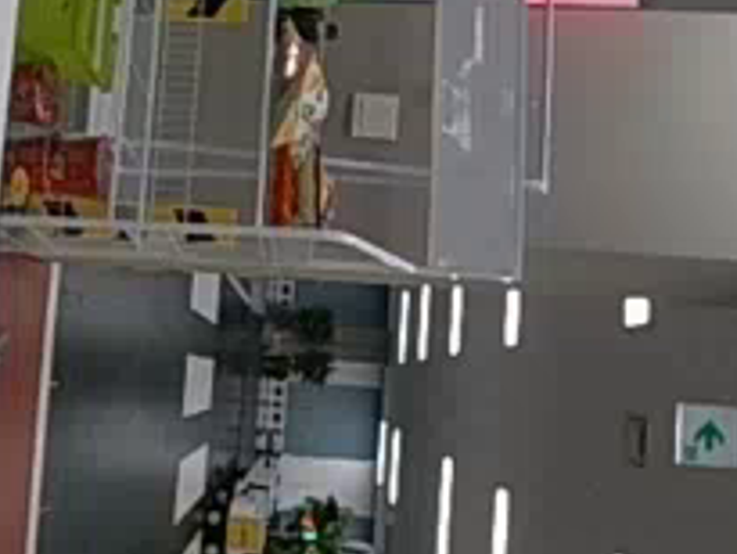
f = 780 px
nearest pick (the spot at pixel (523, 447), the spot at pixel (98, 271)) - The spot at pixel (98, 271).
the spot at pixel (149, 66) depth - 2.2 m.
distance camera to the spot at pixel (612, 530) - 4.4 m.
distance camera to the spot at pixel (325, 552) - 9.0 m.
